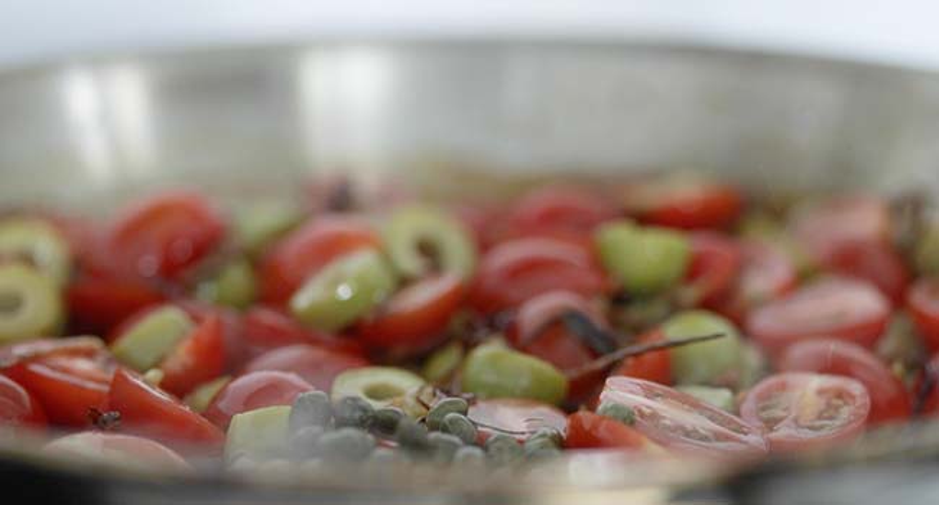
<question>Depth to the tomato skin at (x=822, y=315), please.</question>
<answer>16.7 inches</answer>
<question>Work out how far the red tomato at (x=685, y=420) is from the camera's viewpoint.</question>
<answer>13.7 inches</answer>
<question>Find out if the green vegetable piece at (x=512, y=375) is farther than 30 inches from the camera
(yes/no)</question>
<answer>no</answer>
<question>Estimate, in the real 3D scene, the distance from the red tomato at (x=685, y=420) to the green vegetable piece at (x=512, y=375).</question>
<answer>1.9 inches</answer>
